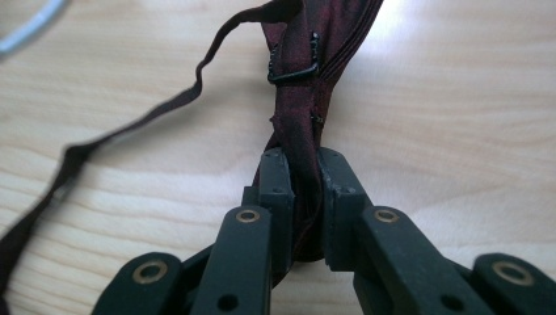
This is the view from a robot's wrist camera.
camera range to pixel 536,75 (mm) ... 147
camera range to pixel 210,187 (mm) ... 133
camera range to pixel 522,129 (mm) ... 135
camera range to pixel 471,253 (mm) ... 114
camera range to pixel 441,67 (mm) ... 153
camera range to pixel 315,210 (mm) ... 86
